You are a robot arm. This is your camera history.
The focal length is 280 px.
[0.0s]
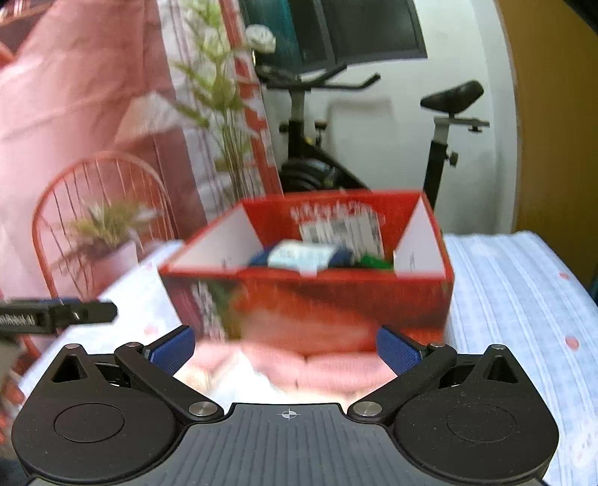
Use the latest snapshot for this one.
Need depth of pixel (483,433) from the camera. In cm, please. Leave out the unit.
4.0
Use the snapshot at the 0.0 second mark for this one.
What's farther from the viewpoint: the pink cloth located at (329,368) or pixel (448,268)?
pink cloth located at (329,368)
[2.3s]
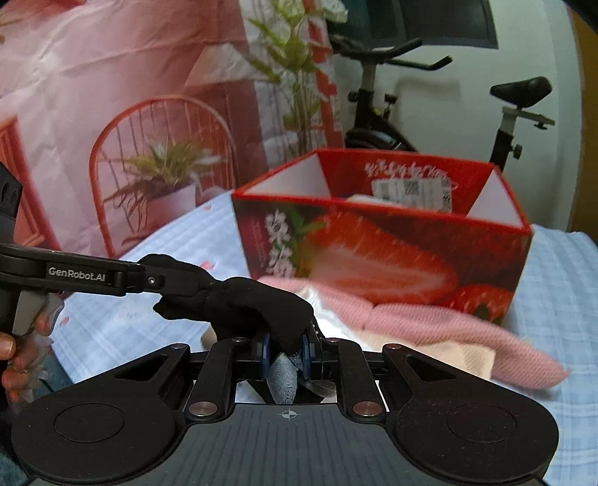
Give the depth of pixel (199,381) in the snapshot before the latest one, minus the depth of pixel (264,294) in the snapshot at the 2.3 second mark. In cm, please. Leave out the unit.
12.0
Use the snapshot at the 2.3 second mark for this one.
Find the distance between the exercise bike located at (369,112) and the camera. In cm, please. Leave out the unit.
98.8
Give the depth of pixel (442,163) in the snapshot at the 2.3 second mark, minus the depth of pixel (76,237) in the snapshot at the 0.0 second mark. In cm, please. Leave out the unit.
-17.8
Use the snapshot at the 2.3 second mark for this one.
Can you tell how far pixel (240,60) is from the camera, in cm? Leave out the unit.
63.9
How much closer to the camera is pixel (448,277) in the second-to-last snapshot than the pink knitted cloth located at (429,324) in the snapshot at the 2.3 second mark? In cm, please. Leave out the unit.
3.0
